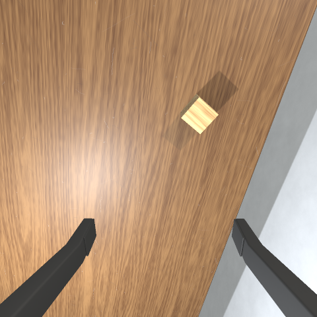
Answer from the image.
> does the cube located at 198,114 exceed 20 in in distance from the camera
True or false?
false
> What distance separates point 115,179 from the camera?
34.4 cm
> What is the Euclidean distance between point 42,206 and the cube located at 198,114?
29.2 cm
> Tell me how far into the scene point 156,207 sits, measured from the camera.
36.0 cm
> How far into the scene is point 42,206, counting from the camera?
37.1 cm
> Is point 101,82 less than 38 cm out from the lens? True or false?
true
